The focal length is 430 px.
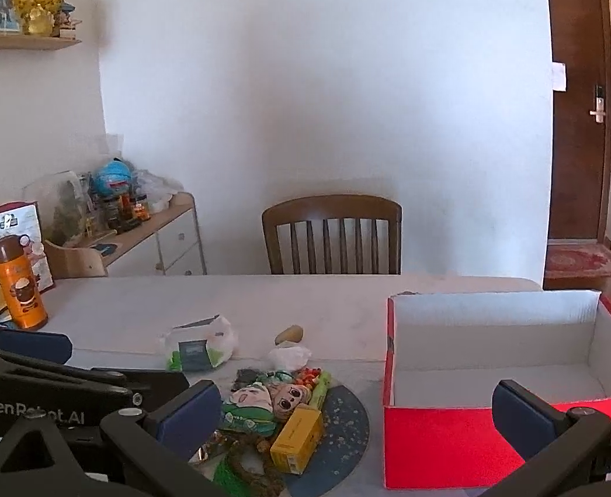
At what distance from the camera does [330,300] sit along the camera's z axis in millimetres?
768

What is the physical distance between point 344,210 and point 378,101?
38.3 centimetres

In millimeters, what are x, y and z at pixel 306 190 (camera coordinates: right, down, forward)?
(1, -201, 1523)

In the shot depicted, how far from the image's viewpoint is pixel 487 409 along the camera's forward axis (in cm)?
30.8

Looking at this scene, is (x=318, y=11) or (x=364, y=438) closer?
(x=364, y=438)

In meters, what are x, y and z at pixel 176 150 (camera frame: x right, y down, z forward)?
(-0.485, -0.365, 1.551)

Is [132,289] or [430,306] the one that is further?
[132,289]

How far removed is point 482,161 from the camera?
4.508 feet

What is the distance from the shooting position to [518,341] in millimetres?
503

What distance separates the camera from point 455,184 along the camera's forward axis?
1420 mm

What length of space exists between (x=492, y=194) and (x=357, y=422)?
46.18 inches

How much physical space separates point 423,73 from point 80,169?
1.225 m

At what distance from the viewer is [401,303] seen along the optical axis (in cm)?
51.8

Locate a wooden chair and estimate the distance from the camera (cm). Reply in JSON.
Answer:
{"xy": [332, 208], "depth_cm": 140.9}

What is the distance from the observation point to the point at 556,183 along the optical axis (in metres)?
2.797

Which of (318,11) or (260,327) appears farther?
(318,11)

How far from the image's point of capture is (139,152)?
5.173 feet

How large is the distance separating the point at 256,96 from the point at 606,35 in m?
2.695
